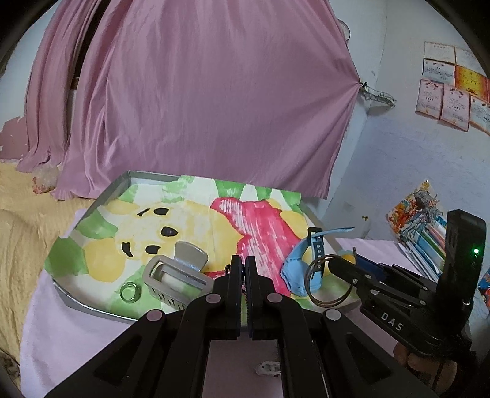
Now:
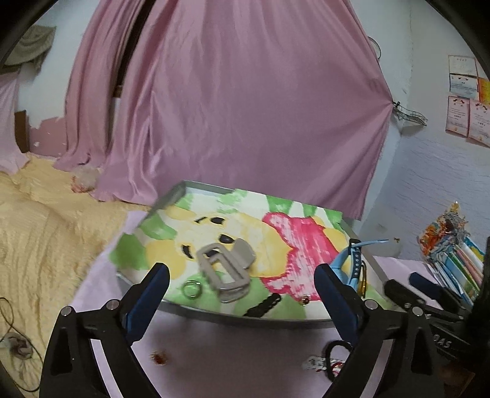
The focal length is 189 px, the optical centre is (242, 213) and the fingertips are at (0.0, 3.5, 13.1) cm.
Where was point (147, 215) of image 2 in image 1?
[85, 214]
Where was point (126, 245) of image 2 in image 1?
[62, 250]
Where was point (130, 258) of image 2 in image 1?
[68, 263]
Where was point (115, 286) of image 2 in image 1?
[57, 295]
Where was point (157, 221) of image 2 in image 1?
[97, 219]
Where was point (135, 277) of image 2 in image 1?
[74, 284]
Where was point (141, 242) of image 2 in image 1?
[79, 245]
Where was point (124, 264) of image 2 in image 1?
[62, 271]
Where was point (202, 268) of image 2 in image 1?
[141, 267]
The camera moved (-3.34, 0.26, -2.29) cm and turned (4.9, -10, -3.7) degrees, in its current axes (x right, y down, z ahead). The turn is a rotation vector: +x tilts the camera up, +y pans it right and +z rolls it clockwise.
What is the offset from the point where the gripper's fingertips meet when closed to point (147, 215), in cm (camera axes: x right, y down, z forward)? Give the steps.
In image 1: (85, 214)
Lens distortion: too large to triangulate
Depth ≈ 21.5 cm
Right of the camera ≈ -11.9 cm
Down from the camera ≈ 0.3 cm
From the fingertips = (right, down, depth) - fingertips = (-11.9, 0.3, 21.5) - (0.0, 3.5, 13.1) = (-11.9, -3.2, 8.4) cm
If I closed now, would that point be between the fingertips? no
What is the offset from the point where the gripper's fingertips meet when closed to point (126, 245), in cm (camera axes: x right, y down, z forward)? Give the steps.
In image 1: (62, 250)
Lens distortion: too large to triangulate
Depth ≈ 15.7 cm
Right of the camera ≈ -11.3 cm
Down from the camera ≈ 3.1 cm
From the fingertips = (right, down, depth) - fingertips = (-11.3, 3.1, 15.7) - (0.0, 3.5, 13.1) = (-11.3, -0.4, 2.6) cm
If I closed now, would that point be between the fingertips? no
